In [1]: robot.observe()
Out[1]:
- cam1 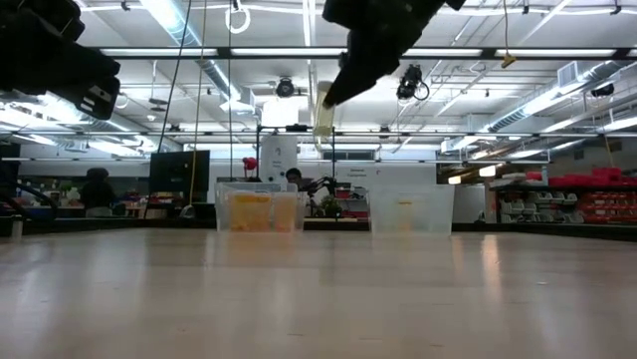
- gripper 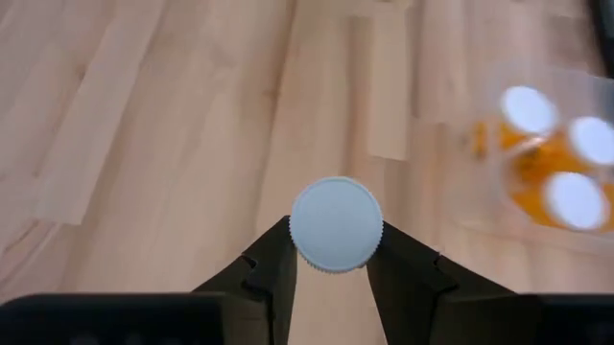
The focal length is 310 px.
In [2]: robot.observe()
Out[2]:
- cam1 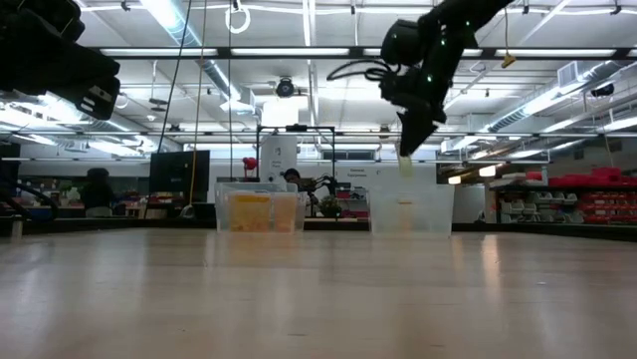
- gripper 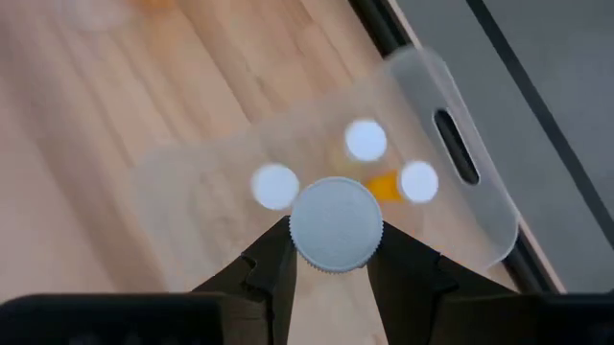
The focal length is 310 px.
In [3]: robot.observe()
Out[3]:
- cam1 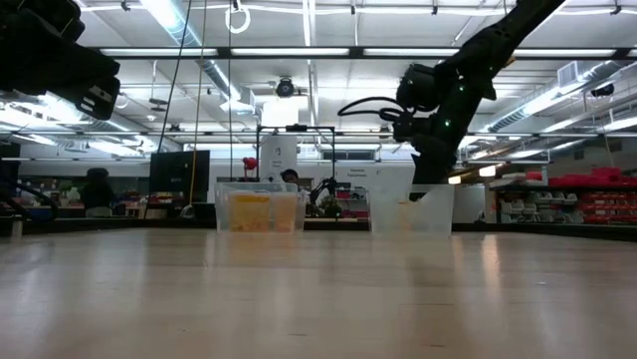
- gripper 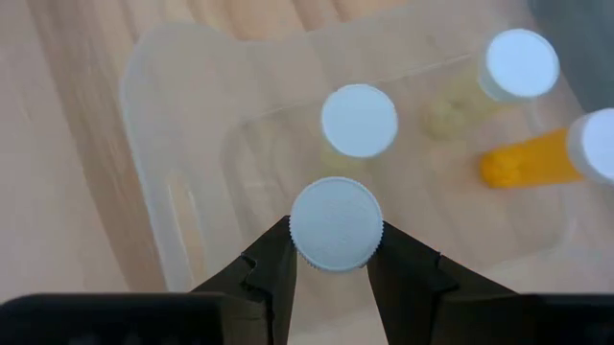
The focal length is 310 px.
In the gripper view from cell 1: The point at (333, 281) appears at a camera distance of 26.1 centimetres.
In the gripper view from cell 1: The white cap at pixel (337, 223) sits 8.5 centimetres from the camera.
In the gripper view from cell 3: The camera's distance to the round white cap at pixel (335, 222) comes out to 8.4 centimetres.
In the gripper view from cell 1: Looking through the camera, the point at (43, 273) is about 23.6 centimetres away.
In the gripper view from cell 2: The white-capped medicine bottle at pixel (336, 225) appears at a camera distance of 8.4 centimetres.
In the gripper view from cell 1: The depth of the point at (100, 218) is 25.5 centimetres.
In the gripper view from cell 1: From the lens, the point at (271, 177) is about 28.6 centimetres away.
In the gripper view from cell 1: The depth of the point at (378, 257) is 8.8 centimetres.
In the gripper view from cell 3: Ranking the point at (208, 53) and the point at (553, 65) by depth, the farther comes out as the point at (208, 53).
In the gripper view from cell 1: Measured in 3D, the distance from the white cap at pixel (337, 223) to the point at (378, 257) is 1.6 centimetres.
